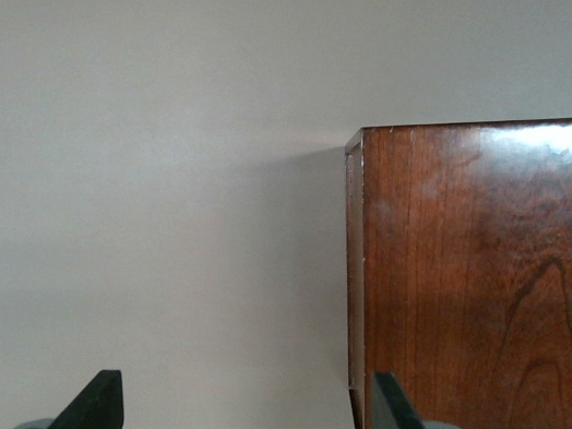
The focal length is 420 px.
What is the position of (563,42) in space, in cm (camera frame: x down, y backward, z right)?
(-21.4, -54.3, 34.5)

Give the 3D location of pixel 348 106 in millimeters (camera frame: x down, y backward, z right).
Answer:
(-142, -568, 83)

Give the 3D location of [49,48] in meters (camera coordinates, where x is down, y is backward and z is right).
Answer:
(-0.234, -0.592, -0.333)

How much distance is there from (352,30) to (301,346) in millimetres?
434

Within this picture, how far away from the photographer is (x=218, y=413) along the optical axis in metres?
0.62

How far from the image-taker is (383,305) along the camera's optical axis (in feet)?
1.22

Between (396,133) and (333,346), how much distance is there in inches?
13.67

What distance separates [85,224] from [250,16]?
14.65 inches

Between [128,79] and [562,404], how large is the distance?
62.2 centimetres

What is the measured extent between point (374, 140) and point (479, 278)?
5.87 inches

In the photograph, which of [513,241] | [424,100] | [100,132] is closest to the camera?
[513,241]

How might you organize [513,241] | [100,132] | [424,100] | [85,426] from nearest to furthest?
[85,426] → [513,241] → [424,100] → [100,132]

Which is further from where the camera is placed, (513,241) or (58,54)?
(58,54)

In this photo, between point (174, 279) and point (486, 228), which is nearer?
point (486, 228)

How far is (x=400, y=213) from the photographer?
0.36 m

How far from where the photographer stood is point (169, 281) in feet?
1.99

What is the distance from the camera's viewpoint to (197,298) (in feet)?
1.99

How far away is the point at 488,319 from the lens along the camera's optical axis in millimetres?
367

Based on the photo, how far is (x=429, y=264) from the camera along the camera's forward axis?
0.37 metres

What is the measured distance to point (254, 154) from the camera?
22.95 inches

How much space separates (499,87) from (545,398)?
375 millimetres

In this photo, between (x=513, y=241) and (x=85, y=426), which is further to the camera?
(x=513, y=241)

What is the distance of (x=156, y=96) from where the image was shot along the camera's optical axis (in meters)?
0.59
